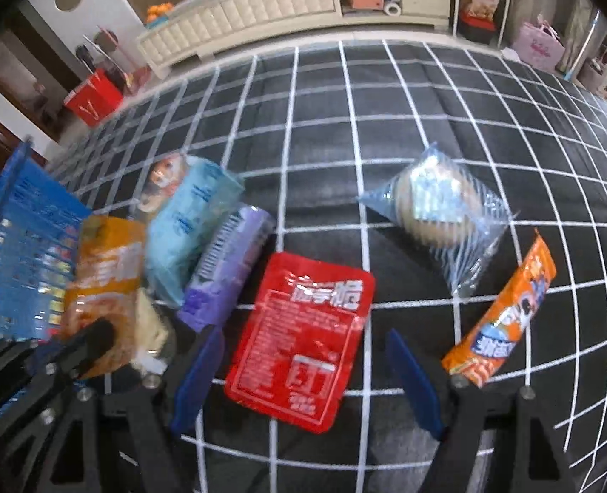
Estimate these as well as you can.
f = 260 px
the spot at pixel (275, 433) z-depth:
12.0 cm.
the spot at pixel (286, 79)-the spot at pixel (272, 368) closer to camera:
The spot at pixel (272, 368).
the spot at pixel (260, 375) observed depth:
12.8 cm.
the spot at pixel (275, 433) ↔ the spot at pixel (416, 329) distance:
9.9 cm.
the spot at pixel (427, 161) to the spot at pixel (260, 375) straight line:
15.3 cm.
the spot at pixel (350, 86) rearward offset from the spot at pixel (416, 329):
7.7 cm.
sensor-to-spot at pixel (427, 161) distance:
13.4 cm.
